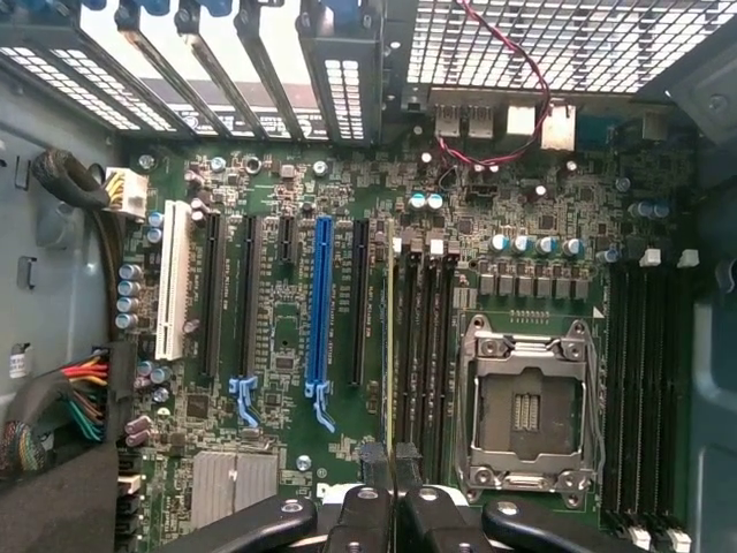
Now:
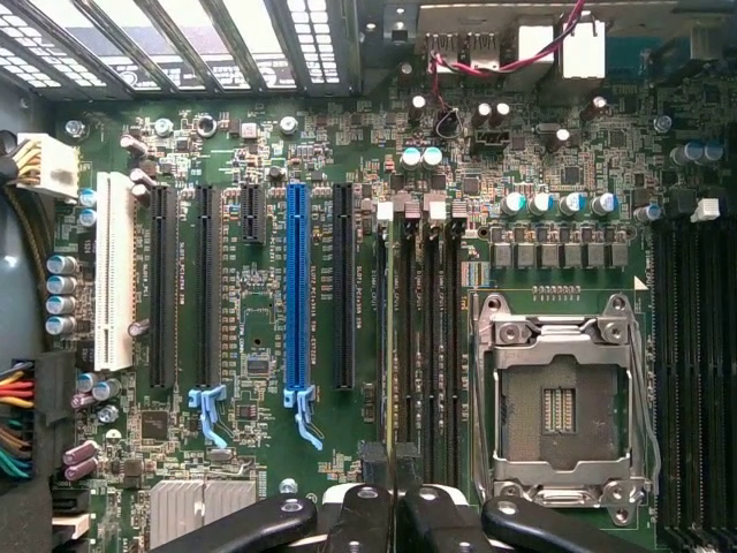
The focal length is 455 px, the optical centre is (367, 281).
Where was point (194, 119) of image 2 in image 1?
[242, 159]
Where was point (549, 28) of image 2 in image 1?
[532, 109]
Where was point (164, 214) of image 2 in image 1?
[216, 236]
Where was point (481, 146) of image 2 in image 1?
[475, 196]
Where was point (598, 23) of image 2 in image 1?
[570, 107]
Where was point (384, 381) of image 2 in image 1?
[384, 381]
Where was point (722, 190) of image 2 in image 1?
[669, 241]
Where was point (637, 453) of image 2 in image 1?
[587, 450]
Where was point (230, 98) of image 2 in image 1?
[273, 143]
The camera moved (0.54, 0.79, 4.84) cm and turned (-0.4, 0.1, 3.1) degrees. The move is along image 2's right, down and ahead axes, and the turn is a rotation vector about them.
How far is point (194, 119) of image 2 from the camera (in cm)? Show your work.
In image 1: (242, 159)
Lens distortion: small
With the camera's turn undone = (242, 159) rotated by (0.4, -0.1, -3.1) degrees = (234, 163)
Disparity in y = 163 - 119 = 44 px
Pixels from centre = 163 - 281 = -118 px
Depth = (focal length * move down - pixels from centre * move ahead) / disparity = (455 * 0.79 - (-118) * 4.84) / 44 = (359.45 - (-571.12)) / 44 = 930.57 / 44 = 21.1 cm
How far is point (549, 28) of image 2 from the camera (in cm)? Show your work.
In image 1: (532, 109)
Lens distortion: small
With the camera's turn undone = (532, 109) rotated by (0.4, -0.1, -3.1) degrees = (522, 97)
Disparity in y = 97 - 28 = 69 px
Pixels from centre = 97 - 281 = -184 px
Depth = (focal length * move down - pixels from centre * move ahead) / disparity = (455 * 0.79 - (-184) * 4.84) / 69 = (359.45 - (-890.56)) / 69 = 1250.01 / 69 = 18.1 cm
